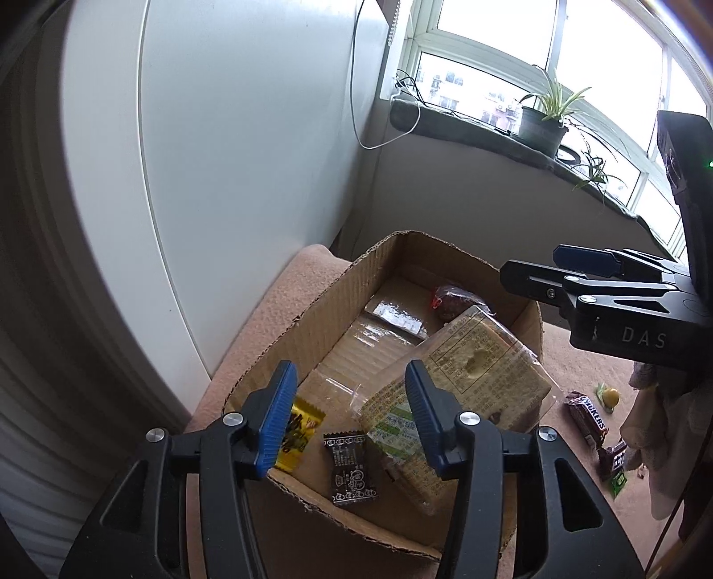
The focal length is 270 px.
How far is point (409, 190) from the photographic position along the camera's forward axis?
25.94 inches

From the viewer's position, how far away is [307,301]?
277 mm

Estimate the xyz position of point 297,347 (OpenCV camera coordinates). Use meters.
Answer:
(-0.036, 0.034, 0.177)

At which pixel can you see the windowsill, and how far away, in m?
(490,134), 0.509 m

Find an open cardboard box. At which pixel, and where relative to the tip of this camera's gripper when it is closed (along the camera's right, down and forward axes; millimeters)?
[312, 307], offset (-25, -27, 50)

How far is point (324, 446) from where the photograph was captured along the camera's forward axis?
163 mm

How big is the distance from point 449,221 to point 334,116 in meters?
0.463

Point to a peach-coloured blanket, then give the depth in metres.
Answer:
(285, 299), 0.275 metres

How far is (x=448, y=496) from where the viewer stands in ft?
0.393

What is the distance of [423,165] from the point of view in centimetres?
60.8

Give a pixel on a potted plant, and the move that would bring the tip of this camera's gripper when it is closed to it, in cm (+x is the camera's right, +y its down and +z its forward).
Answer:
(546, 120), offset (50.9, -49.2, 33.5)

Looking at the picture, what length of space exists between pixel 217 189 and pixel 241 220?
46mm

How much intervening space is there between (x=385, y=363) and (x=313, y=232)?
0.261 m

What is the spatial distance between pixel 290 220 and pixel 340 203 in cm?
27.6

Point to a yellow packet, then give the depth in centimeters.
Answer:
(299, 432), 16.4 centimeters

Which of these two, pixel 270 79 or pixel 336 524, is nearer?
pixel 336 524

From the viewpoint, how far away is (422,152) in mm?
586

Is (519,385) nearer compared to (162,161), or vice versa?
(162,161)

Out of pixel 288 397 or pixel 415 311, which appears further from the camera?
pixel 415 311

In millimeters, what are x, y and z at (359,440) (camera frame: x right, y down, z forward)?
(6, 95, 163)

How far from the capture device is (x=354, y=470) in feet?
0.477

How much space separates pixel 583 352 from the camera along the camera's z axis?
276 mm
